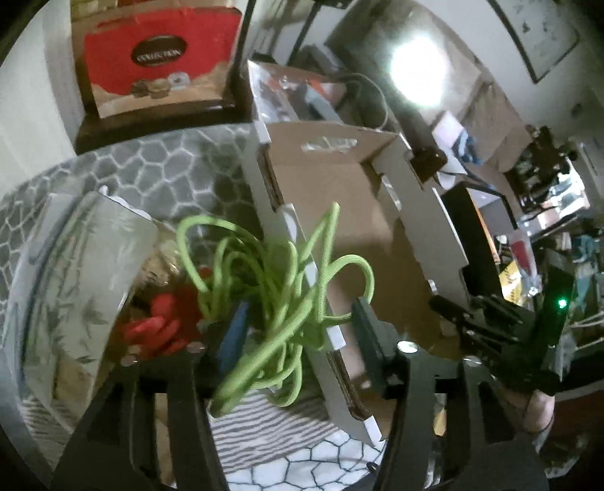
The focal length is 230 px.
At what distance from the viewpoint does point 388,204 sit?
26.9cm

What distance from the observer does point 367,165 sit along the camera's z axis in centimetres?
28.3

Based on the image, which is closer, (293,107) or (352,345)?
(352,345)

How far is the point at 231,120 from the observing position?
0.53 metres

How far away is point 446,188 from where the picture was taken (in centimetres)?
73.2

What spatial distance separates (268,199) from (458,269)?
0.20 m

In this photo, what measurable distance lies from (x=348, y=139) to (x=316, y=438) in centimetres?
29.1

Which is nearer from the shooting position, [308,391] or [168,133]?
[308,391]

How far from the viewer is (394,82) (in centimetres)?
50.0

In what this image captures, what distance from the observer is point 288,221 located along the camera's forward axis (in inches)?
5.52

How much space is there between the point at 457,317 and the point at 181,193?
29.3 centimetres

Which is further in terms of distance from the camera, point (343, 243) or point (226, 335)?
point (343, 243)

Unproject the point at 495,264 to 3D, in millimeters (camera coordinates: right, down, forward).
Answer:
(295, 31, 260)

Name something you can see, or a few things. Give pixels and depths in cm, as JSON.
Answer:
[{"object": "cardboard box", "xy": [359, 212], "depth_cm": 24.8}]

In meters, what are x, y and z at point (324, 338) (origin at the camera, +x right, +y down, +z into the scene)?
(0.013, 0.052, 0.119)

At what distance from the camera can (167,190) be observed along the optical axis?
18.1 cm

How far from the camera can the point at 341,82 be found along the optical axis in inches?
25.34

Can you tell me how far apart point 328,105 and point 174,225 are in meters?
0.54
